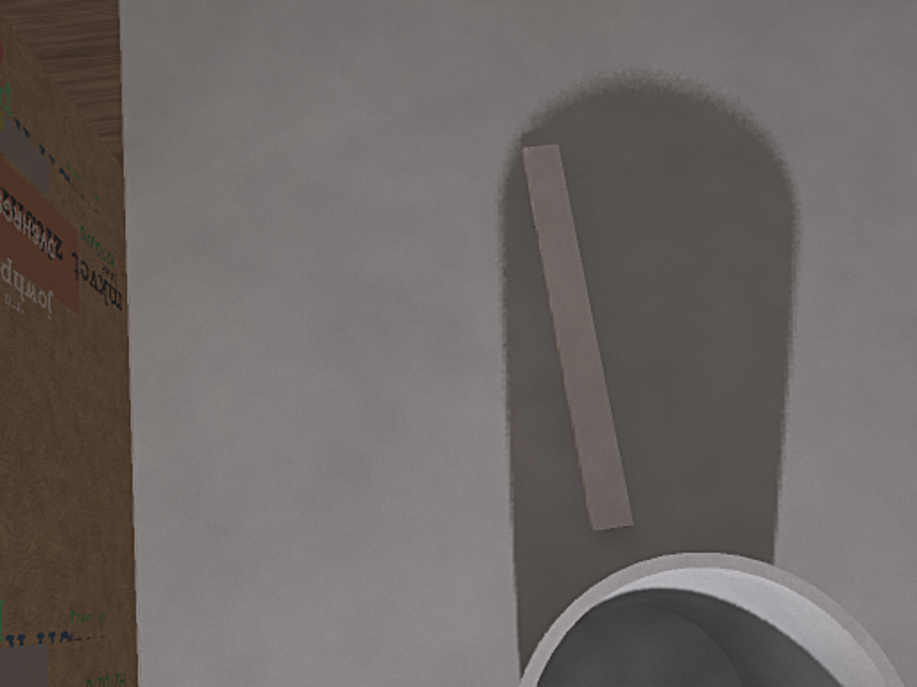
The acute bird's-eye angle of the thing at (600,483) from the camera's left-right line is 82 deg.
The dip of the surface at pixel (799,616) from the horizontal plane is 85 deg.
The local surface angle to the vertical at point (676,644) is 90 deg.
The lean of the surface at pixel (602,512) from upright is 90 deg.
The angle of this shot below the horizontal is 73 deg.
